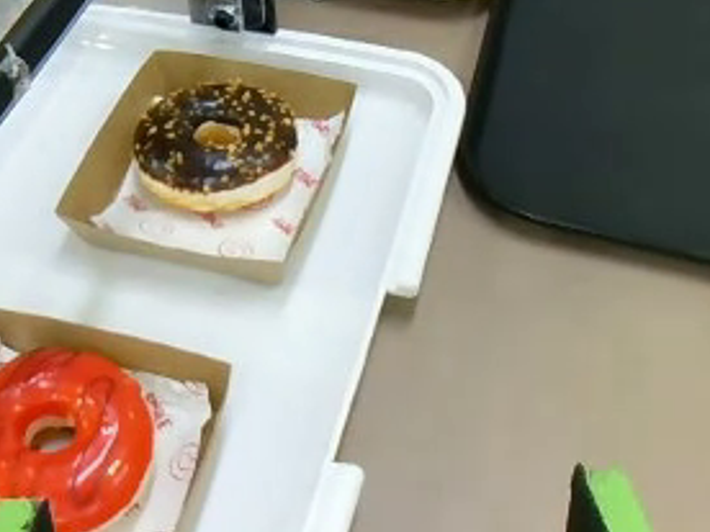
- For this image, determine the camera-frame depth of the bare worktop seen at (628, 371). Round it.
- About 0.46 m from the camera.
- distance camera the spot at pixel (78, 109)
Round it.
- Maybe 0.56 m.
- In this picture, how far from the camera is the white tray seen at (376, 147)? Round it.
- Maybe 0.55 m.
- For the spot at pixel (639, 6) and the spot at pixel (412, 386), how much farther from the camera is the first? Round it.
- It's 0.20 m farther away.
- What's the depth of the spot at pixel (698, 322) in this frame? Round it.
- Looks like 0.48 m.
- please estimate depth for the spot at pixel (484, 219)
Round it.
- Around 0.52 m.
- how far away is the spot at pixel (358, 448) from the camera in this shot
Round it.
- 0.43 m from the camera.
